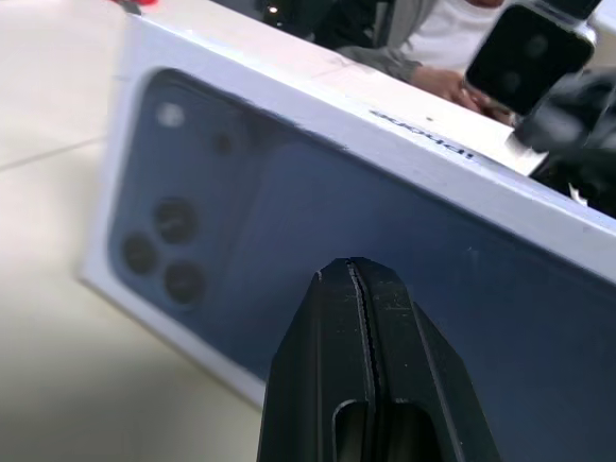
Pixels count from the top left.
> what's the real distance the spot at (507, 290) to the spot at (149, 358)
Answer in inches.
about 4.8 inches
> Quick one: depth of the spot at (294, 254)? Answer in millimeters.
about 119 millimeters
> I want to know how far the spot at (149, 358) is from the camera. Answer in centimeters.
about 15.2 centimeters
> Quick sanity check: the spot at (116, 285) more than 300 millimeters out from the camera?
no
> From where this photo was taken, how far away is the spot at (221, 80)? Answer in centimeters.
about 11.8 centimeters
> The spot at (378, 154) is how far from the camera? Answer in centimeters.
about 10.5 centimeters
